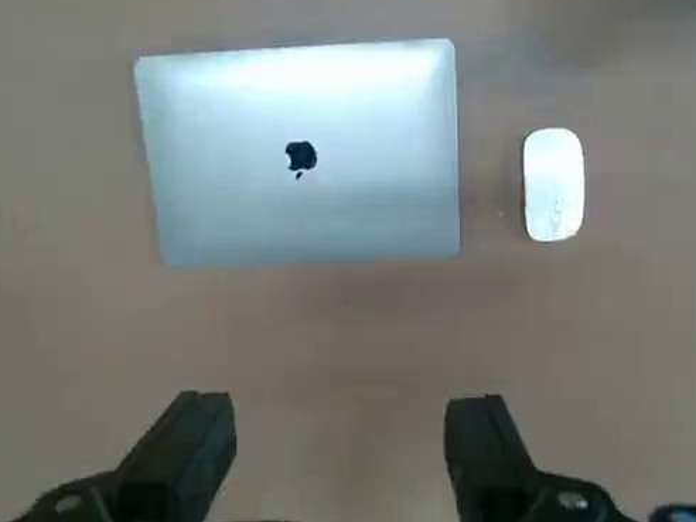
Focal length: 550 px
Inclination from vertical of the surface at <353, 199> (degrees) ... 89
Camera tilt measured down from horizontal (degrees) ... 74
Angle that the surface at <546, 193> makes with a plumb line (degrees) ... 89
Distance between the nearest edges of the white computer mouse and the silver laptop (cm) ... 6.2
